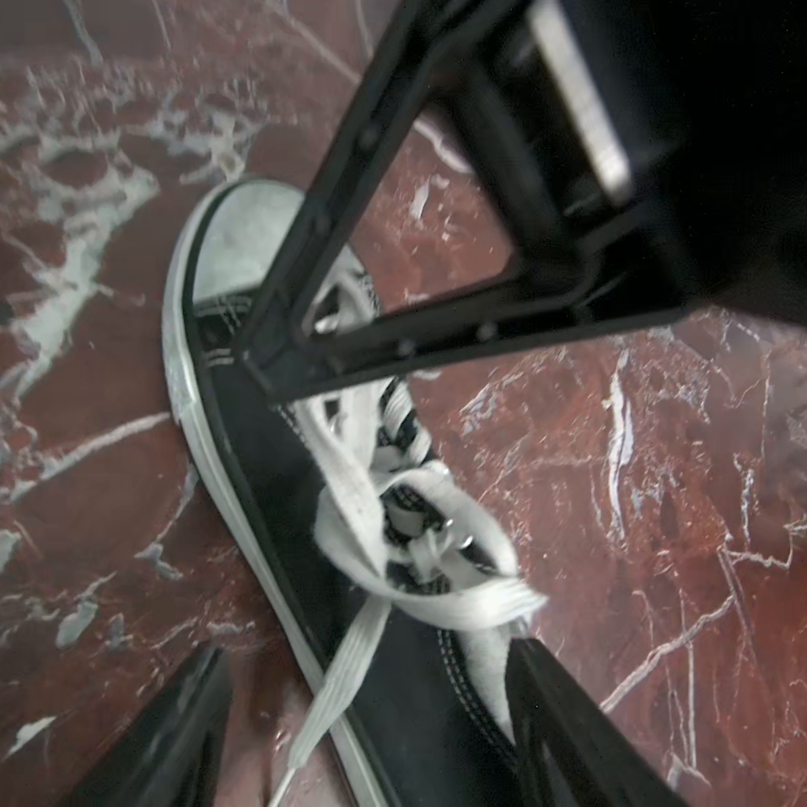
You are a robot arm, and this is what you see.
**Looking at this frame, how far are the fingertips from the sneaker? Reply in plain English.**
0.027m in a straight line.

